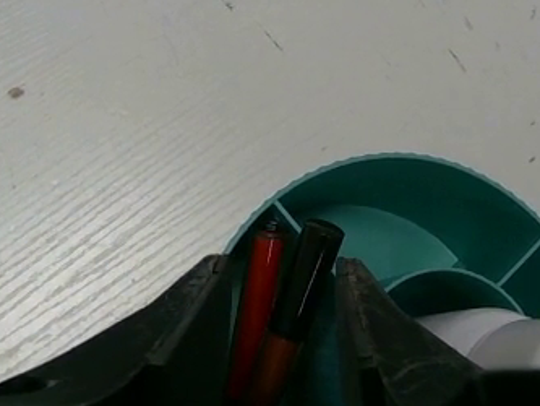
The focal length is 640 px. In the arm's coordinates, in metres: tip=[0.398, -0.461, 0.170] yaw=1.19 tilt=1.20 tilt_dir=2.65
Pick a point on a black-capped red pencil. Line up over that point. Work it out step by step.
Black-capped red pencil: at (307, 270)
Where the gripper would land: (244, 298)
Offset right in the image: about 0.016 m
Offset up in the image: about 0.008 m
Image right, in the arm's axes = (cos(yaw), sin(yaw)) = (cos(1.19), sin(1.19)) = (0.372, 0.928)
Image up, in the arm's axes = (-sin(yaw), cos(yaw)) = (-0.928, 0.372)
Move = offset right * image right + offset up * image up = 0.016 * (0.372, 0.928) + 0.008 * (-0.928, 0.372) = (-0.001, 0.018) m
Target = tip + move = (0.398, -0.461) + (-0.001, 0.018) = (0.397, -0.443) m
Distance to move = sqrt((-0.001)^2 + 0.018^2) = 0.018 m
Lined up to begin with (within 0.02 m)? 0.018 < 0.02, so yes
